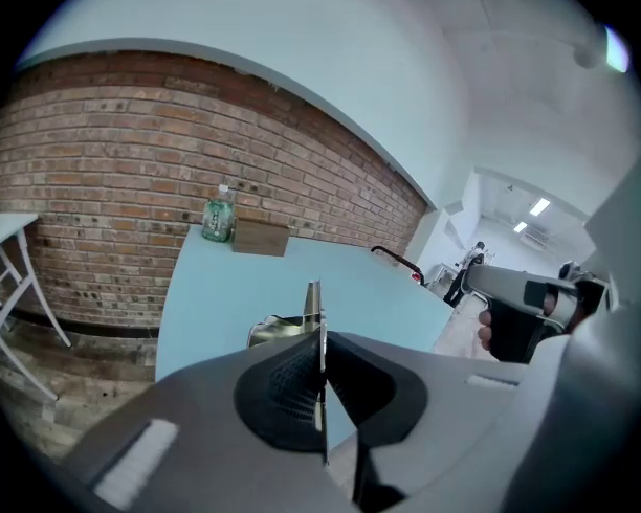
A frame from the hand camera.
Operator: What's farther from the viewpoint: point <451, 243> or point <345, 162>?
Robot: Point <451, 243>.
Operator: What's farther from the viewpoint: point <191, 329> or point <337, 227>?
Robot: Point <337, 227>.
Operator: What's farther from the viewpoint: point <330, 324> or point <379, 228>?
Robot: Point <379, 228>.
Operator: How far into the scene is point <204, 132>, counting from the camera?
Robot: 0.425 metres.
